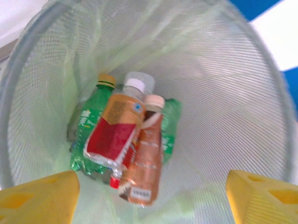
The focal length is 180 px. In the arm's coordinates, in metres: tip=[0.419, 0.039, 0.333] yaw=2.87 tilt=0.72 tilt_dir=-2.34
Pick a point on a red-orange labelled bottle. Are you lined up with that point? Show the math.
Red-orange labelled bottle: at (114, 136)
Going straight down, the gripper lands at: (107, 159)
Offset right in the picture ≈ 0.009 m
Offset up in the picture ≈ 0.028 m
Picture right, in the arm's axes = (cos(yaw), sin(yaw)) = (cos(2.87), sin(2.87)) = (-0.963, 0.268)
Picture up, in the arm's axes = (-sin(yaw), cos(yaw)) = (-0.268, -0.963)
Move = offset right · picture right + offset up · picture up = 0.009 · (-0.963, 0.268) + 0.028 · (-0.268, -0.963) = (-0.016, -0.025) m
Goal = tip + move = (0.419, 0.039) + (-0.016, -0.025) = (0.403, 0.014) m
Distance to move = √((-0.016)² + (-0.025)²) = 0.030 m
Lined up (within 0.02 m)? 0.030 ≥ 0.02, so no
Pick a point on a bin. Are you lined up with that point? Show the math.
Bin: at (233, 79)
Going straight down, the gripper lands at: (107, 159)
Offset right in the picture ≈ 0.140 m
Offset up in the picture ≈ 0.096 m
Picture right, in the arm's axes = (cos(yaw), sin(yaw)) = (cos(2.87), sin(2.87)) = (-0.963, 0.268)
Picture up, in the arm's axes = (-sin(yaw), cos(yaw)) = (-0.268, -0.963)
Move = offset right · picture right + offset up · picture up = 0.140 · (-0.963, 0.268) + 0.096 · (-0.268, -0.963) = (-0.161, -0.055) m
Goal = tip + move = (0.419, 0.039) + (-0.161, -0.055) = (0.258, -0.016) m
Distance to move = √((-0.161)² + (-0.055)²) = 0.170 m
Lined up (within 0.02 m)? 0.170 ≥ 0.02, so no
